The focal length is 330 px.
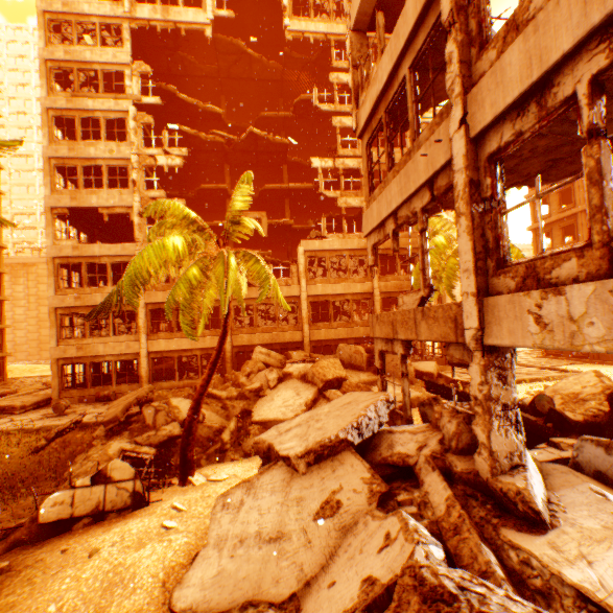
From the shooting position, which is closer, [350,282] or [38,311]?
[350,282]

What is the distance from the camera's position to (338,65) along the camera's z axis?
23.8 m

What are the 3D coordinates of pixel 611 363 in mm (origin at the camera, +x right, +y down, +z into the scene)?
(22977, 4345, 24434)

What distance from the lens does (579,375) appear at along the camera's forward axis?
34.8 ft

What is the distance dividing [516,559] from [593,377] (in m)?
9.11

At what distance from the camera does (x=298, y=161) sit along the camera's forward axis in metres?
29.7

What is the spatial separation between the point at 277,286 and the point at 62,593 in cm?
898

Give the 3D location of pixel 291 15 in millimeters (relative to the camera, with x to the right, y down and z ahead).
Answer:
(-950, -19899, 23601)

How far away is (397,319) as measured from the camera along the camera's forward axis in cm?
783

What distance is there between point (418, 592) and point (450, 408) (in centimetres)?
403

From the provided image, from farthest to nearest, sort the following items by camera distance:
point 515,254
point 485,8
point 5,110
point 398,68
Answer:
point 5,110 > point 515,254 > point 398,68 > point 485,8

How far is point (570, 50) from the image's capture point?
3.35 meters

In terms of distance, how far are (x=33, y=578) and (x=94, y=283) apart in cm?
2337

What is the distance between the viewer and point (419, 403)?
8120 mm

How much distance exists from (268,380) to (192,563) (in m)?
11.6

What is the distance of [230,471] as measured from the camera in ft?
32.2

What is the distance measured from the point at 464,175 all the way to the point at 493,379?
303 cm

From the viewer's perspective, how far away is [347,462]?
6.13 m

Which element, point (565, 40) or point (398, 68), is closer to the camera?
point (565, 40)

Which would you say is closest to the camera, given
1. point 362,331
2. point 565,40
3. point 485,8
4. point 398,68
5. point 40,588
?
point 565,40

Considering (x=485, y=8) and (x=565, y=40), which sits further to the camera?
(x=485, y=8)

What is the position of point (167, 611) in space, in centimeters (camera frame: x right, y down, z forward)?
(-191, 421, 452)

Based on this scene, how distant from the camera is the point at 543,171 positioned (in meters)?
6.77
